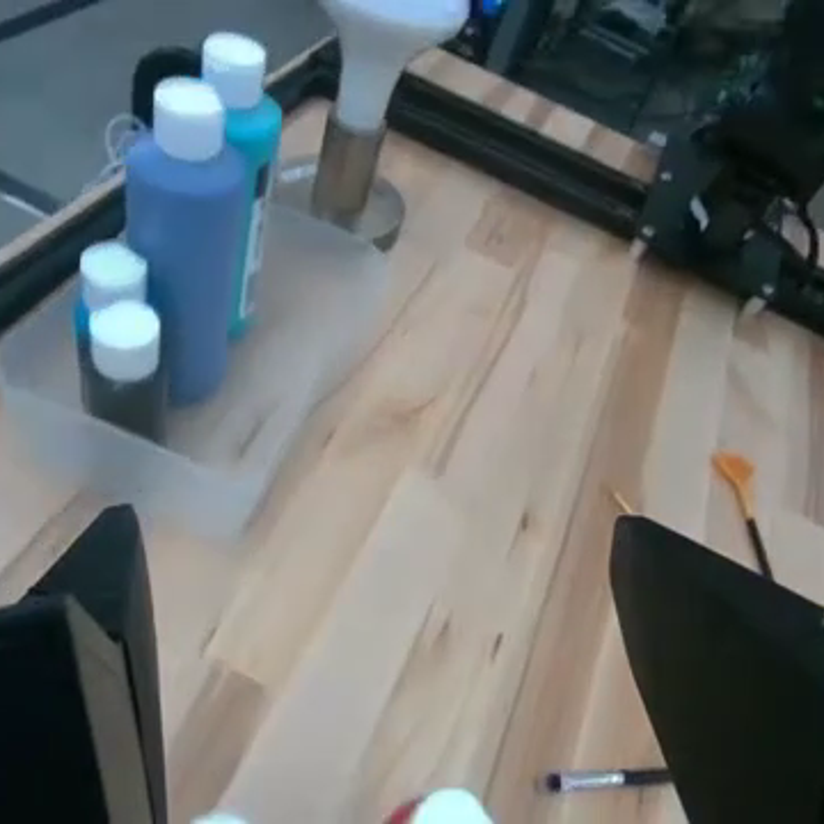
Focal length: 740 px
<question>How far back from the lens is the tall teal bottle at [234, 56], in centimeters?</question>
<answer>32.1 centimeters</answer>
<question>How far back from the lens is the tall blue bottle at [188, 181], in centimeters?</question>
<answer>29.9 centimeters</answer>
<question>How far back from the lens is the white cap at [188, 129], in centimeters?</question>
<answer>28.8 centimeters</answer>
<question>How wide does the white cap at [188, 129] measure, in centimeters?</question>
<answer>2.6 centimeters</answer>
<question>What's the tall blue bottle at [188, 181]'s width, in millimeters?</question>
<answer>47 millimeters</answer>
